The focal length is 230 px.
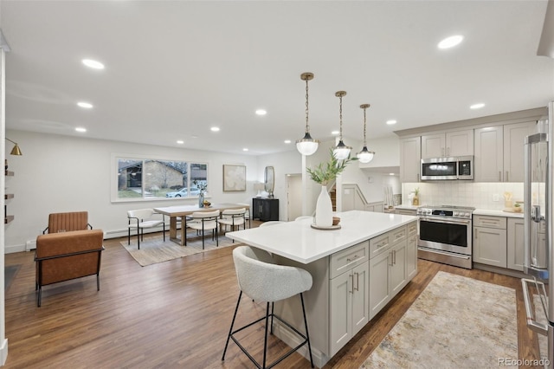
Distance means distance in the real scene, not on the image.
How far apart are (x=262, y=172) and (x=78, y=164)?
536 centimetres

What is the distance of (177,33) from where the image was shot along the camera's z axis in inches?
66.9

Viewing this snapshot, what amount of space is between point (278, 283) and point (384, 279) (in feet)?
4.72

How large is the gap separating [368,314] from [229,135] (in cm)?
434

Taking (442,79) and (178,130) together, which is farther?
(178,130)

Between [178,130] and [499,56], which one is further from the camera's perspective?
[178,130]

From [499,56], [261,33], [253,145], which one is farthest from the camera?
[253,145]

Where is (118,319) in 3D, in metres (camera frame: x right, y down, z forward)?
(-1.65, 1.40, 2.38)

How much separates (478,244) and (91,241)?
5.68 meters

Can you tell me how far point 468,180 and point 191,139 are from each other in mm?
5886

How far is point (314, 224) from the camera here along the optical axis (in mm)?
2535

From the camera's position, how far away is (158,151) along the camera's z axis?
6.55 metres

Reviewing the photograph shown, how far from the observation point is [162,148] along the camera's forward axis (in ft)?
21.7

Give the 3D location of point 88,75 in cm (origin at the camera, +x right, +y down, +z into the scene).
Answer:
(-192, -111, 234)

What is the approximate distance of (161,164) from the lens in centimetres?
668

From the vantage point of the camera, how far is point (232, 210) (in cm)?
538

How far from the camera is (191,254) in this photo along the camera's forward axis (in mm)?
4523

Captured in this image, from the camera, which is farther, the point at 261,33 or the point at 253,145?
the point at 253,145

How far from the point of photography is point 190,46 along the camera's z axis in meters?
1.86

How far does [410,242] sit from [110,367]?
338 centimetres

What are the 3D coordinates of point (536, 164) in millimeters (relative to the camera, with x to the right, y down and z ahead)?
(1681, -132, 1489)

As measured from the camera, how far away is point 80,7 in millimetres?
1437

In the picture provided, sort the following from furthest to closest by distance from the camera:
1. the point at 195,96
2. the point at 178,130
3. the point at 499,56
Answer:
the point at 178,130 > the point at 195,96 > the point at 499,56
